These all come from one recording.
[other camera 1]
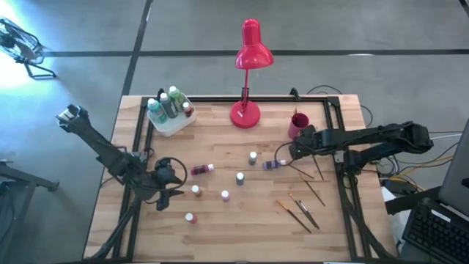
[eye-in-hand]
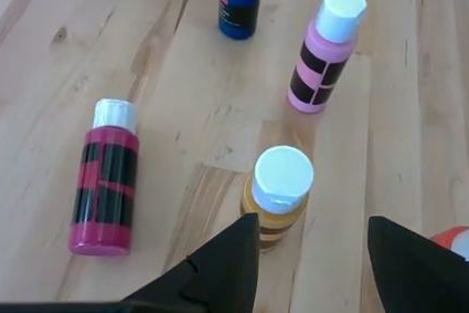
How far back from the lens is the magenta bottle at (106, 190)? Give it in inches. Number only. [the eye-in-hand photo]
8.2

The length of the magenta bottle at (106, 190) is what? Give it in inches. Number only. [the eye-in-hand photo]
4.0

